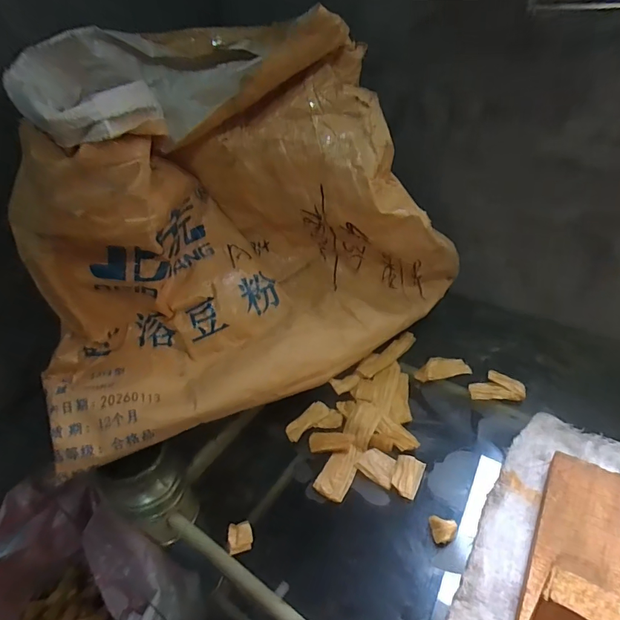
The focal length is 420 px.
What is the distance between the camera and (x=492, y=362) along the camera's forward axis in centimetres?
49.7

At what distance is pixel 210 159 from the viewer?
47.8 centimetres

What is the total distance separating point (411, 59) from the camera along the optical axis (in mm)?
485

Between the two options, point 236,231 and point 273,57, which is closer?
point 273,57

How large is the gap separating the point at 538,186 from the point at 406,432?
30.3cm

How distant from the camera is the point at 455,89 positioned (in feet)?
1.549

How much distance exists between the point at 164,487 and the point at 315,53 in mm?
471

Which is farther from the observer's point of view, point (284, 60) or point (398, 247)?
point (398, 247)

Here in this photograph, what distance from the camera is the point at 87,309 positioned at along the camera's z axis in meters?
0.415

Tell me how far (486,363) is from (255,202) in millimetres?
327

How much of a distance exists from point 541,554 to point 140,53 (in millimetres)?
613

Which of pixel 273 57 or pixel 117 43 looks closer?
pixel 273 57

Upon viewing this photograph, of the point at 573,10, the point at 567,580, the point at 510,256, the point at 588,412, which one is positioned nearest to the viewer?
the point at 567,580

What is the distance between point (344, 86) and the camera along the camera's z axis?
0.432 metres

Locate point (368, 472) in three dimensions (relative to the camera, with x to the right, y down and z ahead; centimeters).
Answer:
(5.4, 15.0, 39.3)

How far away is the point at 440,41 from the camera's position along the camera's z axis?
1.500ft

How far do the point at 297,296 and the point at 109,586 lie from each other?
420mm

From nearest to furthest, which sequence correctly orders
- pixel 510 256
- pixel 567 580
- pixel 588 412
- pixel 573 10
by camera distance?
1. pixel 567 580
2. pixel 573 10
3. pixel 588 412
4. pixel 510 256

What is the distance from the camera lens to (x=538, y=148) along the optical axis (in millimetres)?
452

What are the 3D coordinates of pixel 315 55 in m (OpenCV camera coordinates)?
(0.005, -0.253, 0.422)

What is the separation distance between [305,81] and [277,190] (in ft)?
0.375

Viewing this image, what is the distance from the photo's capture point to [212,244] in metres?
0.512

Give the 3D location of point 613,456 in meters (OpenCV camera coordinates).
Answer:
(0.273, 0.132, 0.388)
